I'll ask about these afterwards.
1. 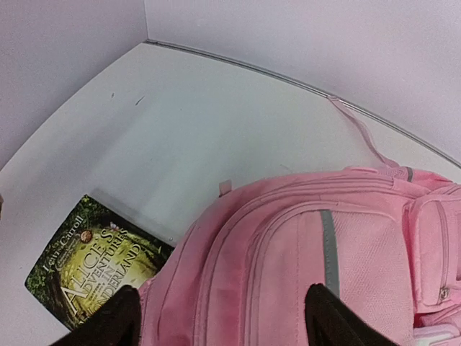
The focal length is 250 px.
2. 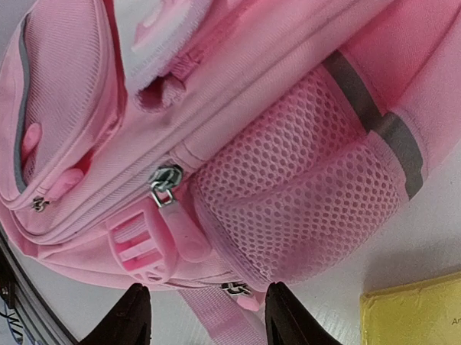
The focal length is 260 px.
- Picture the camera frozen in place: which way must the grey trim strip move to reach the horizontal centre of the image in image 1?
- Left.
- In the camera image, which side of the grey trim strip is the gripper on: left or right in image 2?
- Left.
